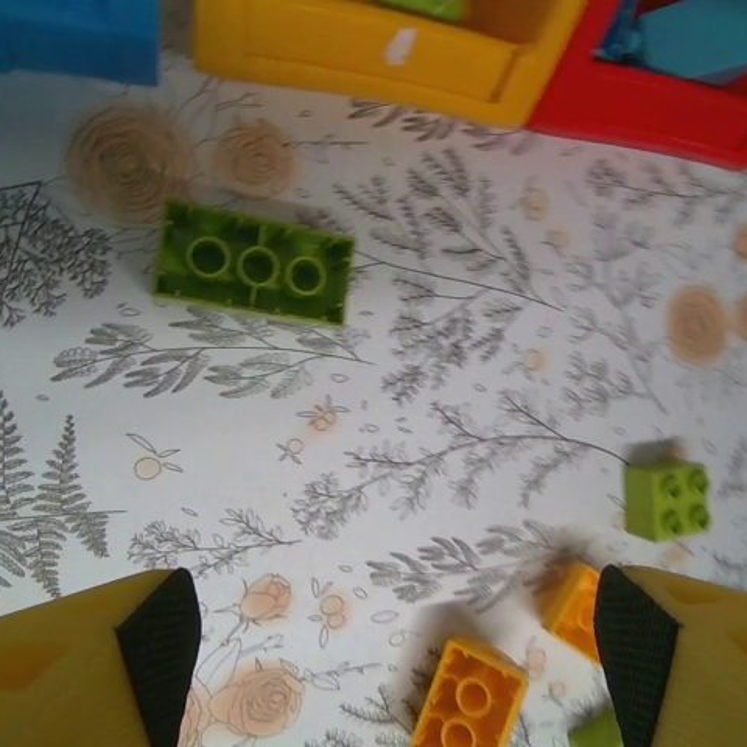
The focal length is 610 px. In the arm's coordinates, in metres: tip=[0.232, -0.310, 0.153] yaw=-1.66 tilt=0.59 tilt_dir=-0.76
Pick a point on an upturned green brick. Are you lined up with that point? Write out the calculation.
Upturned green brick: at (257, 265)
Where the gripper would land: (248, 470)
Offset right in the picture ≈ 0.001 m
Offset up in the picture ≈ 0.071 m
Picture right, in the arm's axes = (cos(yaw), sin(yaw)) = (cos(-1.66), sin(-1.66)) = (-0.089, -0.996)
Picture up, in the arm's axes = (-sin(yaw), cos(yaw)) = (0.996, -0.089)
Move = offset right · picture right + offset up · picture up = 0.001 · (-0.089, -0.996) + 0.071 · (0.996, -0.089) = (0.071, -0.007) m
Target = tip + move = (0.232, -0.310) + (0.071, -0.007) = (0.303, -0.317) m
Distance to move = √(0.071² + (-0.007)²) = 0.071 m
Lined up (within 0.02 m)? 0.071 ≥ 0.02, so no
